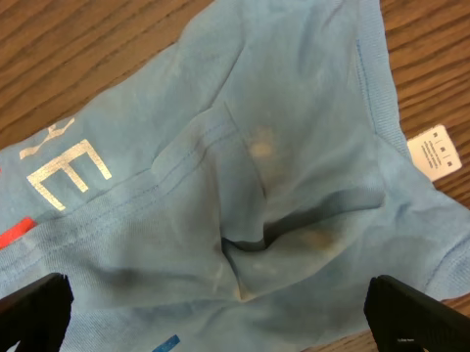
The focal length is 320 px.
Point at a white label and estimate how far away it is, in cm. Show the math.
Position in the image: (431, 146)
Edges: (423, 133), (444, 175)
Size in the image = sqrt((444 - 423)^2 + (175 - 133)^2) = 47 px
Actual size: about 2.6 cm
Depth = focal length * actual size / size in the image = 320 * 2.6 / 47 = 17.7 cm
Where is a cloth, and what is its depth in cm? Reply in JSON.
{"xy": [219, 199], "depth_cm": 15.6}
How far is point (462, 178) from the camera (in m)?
0.17
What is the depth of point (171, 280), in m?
0.16
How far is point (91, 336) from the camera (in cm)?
16.8
